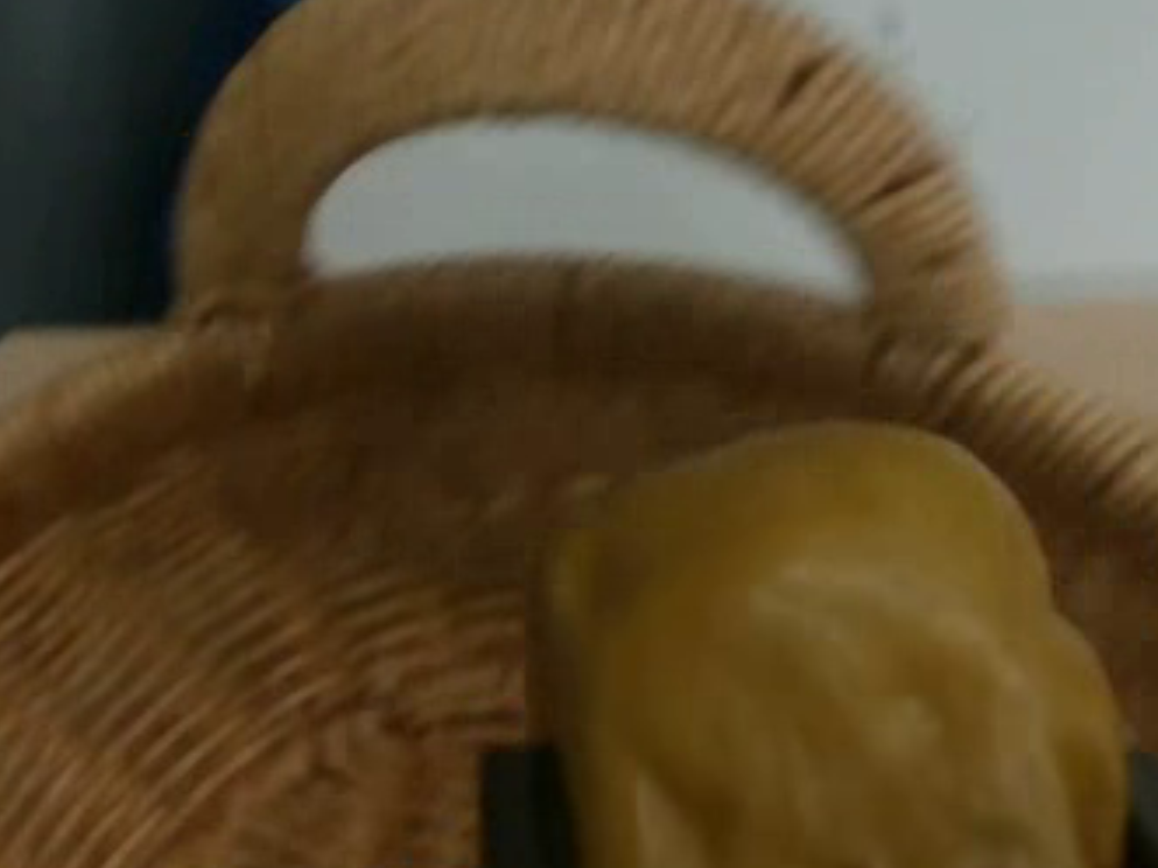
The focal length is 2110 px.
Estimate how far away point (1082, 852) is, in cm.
15.3
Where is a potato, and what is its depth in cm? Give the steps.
Location: (834, 792)
Edge pixels: (572, 801), (1124, 801)
Size in the image = 1124 - 572 = 552 px
Real size ≈ 4.1 cm
Depth = focal length × real size / size in the image = 2110 × 4.1 / 552 = 15.7 cm
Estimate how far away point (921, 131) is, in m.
0.24
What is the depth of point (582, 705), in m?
0.16
